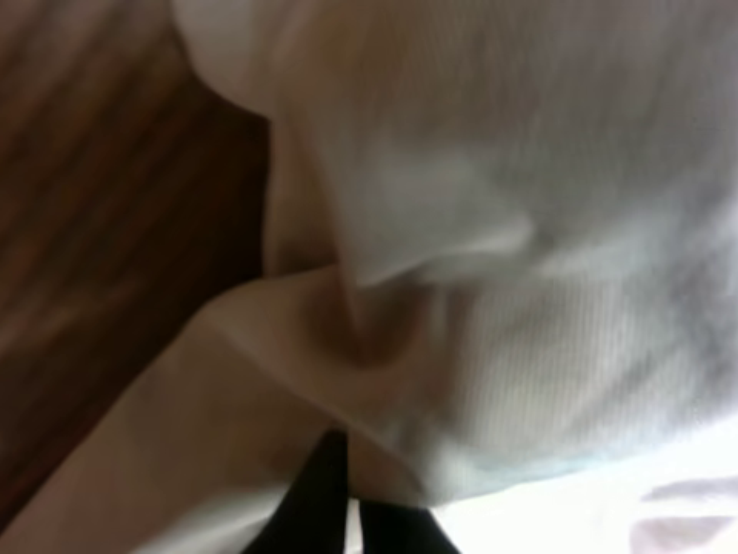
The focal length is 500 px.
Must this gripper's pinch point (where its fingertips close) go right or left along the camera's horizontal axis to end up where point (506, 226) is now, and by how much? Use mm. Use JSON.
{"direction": "right", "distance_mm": 28}

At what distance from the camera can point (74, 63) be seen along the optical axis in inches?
3.34

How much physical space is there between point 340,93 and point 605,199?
2.04 inches

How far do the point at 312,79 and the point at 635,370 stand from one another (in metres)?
0.083

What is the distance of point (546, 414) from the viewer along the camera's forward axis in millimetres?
96

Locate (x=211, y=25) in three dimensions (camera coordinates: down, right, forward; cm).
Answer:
(-4.4, -2.8, 8.6)

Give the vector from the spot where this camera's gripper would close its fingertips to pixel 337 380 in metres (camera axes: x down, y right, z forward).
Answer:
(-0.014, -0.003, 0.001)

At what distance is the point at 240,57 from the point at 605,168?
0.069 meters

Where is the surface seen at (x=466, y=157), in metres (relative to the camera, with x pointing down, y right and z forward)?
(-0.021, 0.017, 0.089)

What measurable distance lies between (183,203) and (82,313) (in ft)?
0.108

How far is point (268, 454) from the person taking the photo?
0.100m

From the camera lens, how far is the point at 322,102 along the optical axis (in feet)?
0.287

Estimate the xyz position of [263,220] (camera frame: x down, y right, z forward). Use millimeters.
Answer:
(-12, -22, 104)

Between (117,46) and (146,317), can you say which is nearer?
(117,46)

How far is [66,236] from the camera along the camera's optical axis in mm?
97

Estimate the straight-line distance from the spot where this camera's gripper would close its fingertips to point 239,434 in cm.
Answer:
2.5

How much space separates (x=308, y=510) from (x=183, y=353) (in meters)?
0.052

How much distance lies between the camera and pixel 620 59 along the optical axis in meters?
0.087

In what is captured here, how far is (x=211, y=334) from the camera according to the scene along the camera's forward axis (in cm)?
10.1

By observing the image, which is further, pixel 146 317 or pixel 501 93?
pixel 146 317

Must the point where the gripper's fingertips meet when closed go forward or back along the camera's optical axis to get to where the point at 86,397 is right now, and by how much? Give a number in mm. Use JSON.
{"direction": "forward", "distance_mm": 18}

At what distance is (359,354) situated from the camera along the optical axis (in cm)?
9.7

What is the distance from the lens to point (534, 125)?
0.088 meters

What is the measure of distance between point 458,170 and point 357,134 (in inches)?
0.75
